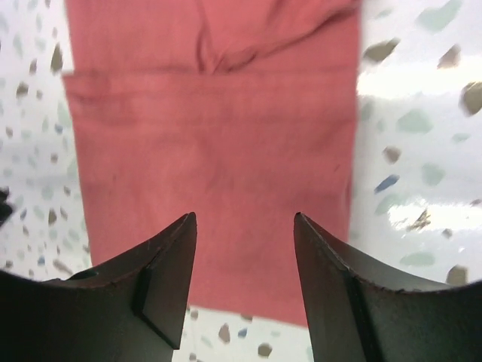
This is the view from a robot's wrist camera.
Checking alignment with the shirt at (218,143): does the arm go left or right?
left
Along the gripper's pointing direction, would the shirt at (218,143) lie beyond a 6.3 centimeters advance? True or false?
true
